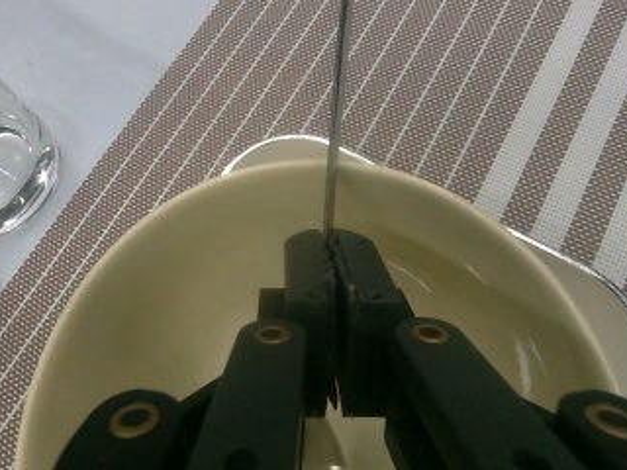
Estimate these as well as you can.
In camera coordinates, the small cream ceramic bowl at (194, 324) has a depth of 12.7 cm.
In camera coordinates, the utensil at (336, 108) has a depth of 18.4 cm.
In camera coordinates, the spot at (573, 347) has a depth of 7.6 cm.
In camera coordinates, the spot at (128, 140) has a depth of 19.0 cm.
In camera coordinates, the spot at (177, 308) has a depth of 11.9 cm.
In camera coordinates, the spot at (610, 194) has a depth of 16.7 cm.
